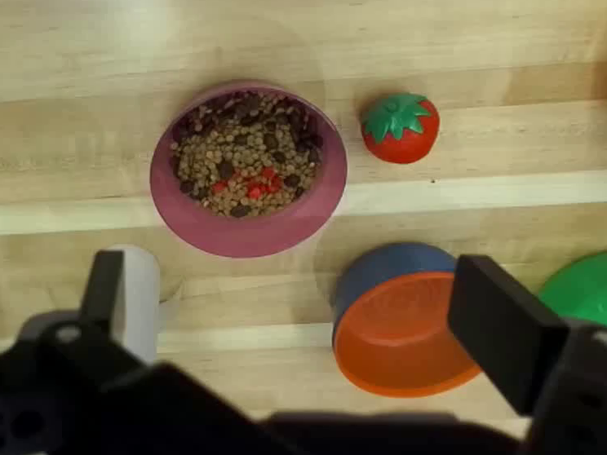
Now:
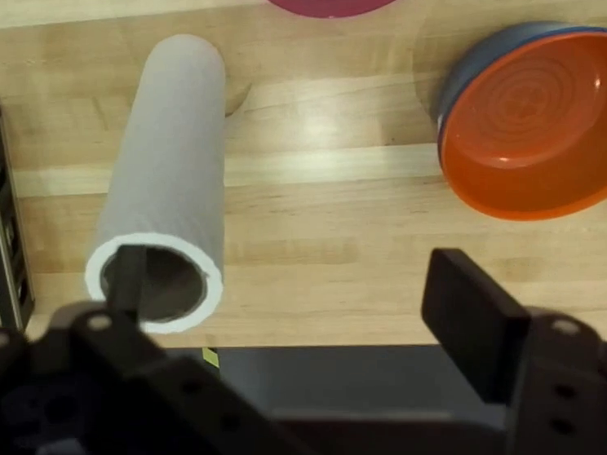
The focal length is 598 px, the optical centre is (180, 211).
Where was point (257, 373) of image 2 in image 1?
hidden
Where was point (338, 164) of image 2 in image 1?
[258, 336]
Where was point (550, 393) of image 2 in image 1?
on the gripper
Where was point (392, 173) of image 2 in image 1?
[302, 343]
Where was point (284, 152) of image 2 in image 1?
[211, 328]
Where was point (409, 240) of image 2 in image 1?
[319, 392]
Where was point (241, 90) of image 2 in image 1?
[175, 283]
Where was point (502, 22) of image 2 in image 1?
[381, 240]
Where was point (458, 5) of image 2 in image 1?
[345, 229]
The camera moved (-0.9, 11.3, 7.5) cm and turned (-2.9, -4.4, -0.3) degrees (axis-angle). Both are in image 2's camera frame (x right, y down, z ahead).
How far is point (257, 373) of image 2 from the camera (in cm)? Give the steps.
Match in image 1: hidden, so can't triangulate
Depth by eye ≈ 203.6 cm
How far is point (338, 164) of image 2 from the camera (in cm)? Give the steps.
Match in image 1: (258, 336)
Lens distortion: small
Corrected for the turn = (258, 336) rotated by (2.9, 4.4, 0.3) degrees = (304, 307)
Shift in y = 307 - 164 = 143 px
Pixels from centre = 307 - 211 = 96 px
Depth = (focal length × move down - pixels from centre × move ahead) / shift = (598 × 11.3 - 96 × 7.5) / 143 = (6757.4 - 720) / 143 = 6037.4 / 143 = 42.2 cm
